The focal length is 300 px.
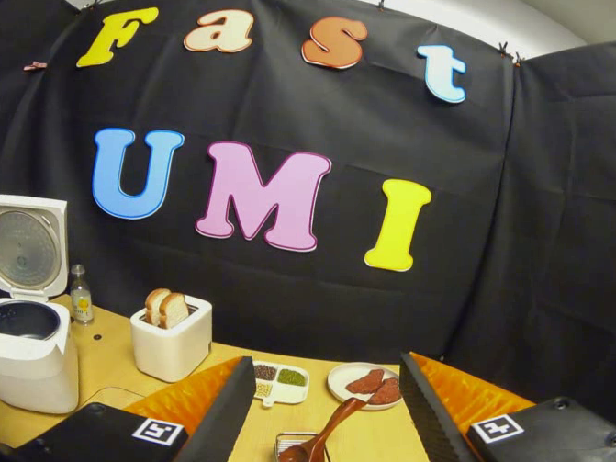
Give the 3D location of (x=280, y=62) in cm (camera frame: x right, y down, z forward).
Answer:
(-9.3, -58.1, 76.0)

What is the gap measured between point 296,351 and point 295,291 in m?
0.235

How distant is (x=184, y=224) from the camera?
819 millimetres

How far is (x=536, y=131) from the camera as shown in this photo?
2.349 feet

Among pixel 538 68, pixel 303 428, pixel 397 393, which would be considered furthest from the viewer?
pixel 538 68

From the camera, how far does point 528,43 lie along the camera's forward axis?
2.636 ft

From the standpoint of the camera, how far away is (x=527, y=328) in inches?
24.99

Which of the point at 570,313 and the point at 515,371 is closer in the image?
the point at 570,313

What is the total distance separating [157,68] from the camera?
73.6 centimetres

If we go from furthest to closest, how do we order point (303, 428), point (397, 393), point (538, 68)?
1. point (538, 68)
2. point (397, 393)
3. point (303, 428)

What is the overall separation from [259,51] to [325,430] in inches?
42.16

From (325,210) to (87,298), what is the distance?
0.761 metres

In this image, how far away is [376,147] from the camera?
805 millimetres

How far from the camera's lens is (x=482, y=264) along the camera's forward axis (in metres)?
0.856

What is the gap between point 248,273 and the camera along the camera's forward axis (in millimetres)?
838

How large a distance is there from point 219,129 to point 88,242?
60.0 cm

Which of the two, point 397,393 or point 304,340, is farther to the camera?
point 304,340

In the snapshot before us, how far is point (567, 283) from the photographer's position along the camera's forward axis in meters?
0.548

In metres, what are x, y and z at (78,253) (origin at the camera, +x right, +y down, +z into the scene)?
(-0.770, 0.085, 0.756)

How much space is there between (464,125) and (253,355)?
1.025 meters

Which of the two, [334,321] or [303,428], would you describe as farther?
[334,321]

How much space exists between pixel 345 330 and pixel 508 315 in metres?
0.522

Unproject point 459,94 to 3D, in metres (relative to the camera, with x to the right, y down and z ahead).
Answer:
(0.503, -0.526, 0.794)
